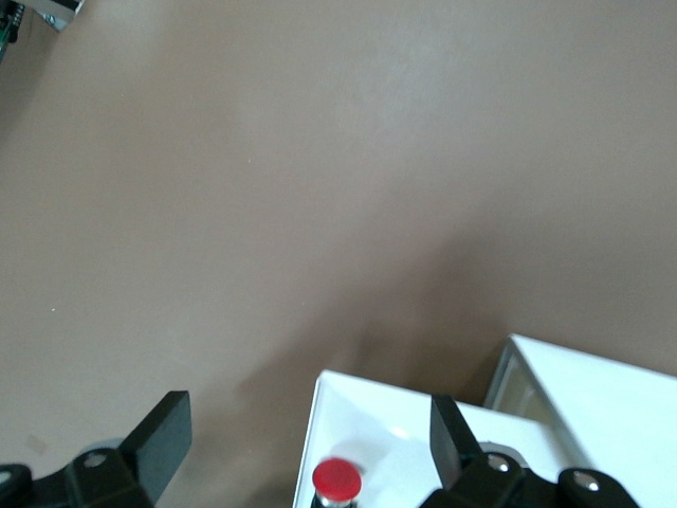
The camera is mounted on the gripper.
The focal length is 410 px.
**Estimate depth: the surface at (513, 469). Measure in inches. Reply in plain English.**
Measured from the camera, the surface at (513, 469) is 4.0 in away.

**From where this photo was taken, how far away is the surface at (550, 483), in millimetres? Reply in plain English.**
From the lens, the surface at (550, 483) is about 103 mm away.

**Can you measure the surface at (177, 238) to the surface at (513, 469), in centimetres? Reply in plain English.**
As the crow flies, the surface at (177, 238) to the surface at (513, 469) is 43.9 cm.

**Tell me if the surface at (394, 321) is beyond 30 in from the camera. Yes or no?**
No.

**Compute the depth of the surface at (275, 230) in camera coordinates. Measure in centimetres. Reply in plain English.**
Relative to the camera, the surface at (275, 230) sits at a depth of 44.9 cm.

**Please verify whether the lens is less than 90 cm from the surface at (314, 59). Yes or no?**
Yes.

